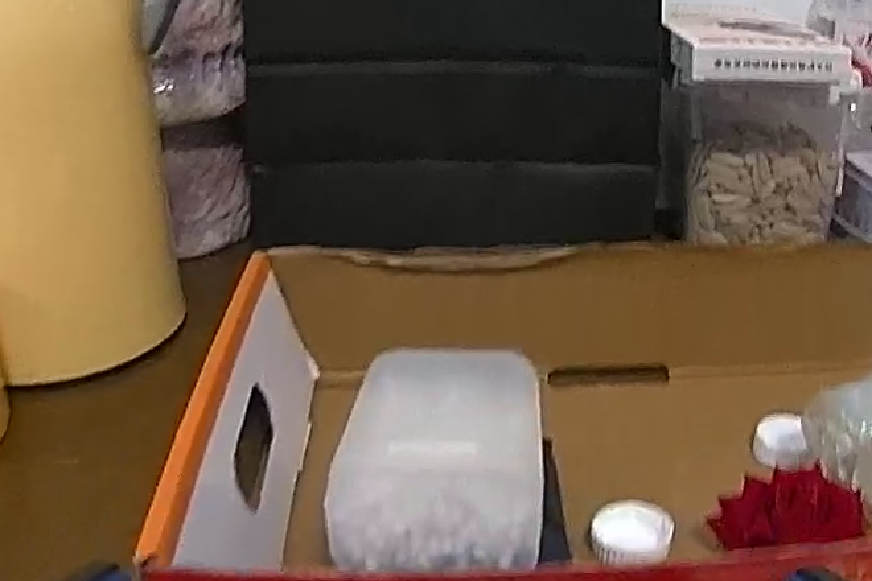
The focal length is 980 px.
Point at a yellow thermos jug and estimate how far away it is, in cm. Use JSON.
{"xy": [28, 89], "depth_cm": 42.4}
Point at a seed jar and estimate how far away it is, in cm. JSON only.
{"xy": [761, 141], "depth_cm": 58.4}
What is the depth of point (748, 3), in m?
0.66
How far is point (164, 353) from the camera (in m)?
0.52
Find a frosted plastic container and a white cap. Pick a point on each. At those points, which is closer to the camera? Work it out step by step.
Frosted plastic container: at (439, 458), depth ≈ 29.3 cm
White cap: at (629, 532), depth ≈ 35.4 cm
Compare the depths: 29.3 < 35.4
Closer: frosted plastic container
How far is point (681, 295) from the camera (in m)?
0.46
